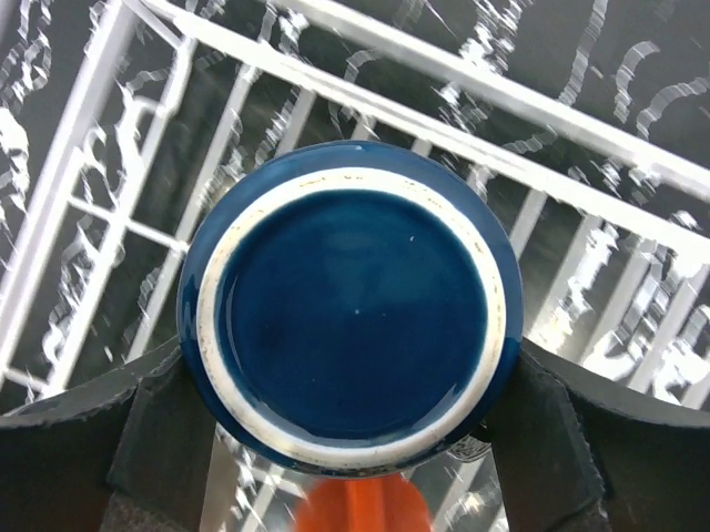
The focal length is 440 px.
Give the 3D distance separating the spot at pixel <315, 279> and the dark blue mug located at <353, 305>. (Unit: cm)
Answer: 1.0cm
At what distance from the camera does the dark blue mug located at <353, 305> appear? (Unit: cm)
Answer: 10.0cm
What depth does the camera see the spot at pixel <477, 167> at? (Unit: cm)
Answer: 22.6cm
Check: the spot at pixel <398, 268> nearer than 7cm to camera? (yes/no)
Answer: no
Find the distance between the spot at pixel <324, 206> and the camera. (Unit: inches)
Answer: 3.7in
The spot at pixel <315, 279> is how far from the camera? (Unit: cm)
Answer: 9.9cm
